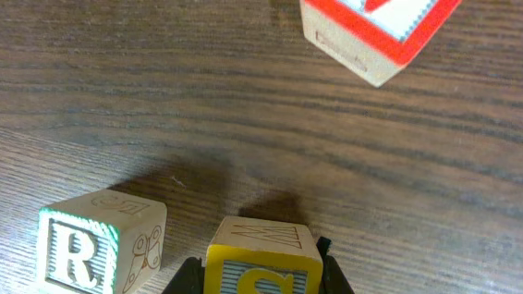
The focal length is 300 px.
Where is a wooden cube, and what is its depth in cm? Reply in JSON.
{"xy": [103, 226], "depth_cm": 9.0}
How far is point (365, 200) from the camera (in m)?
0.102
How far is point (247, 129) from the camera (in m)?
0.109
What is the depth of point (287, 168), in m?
0.107
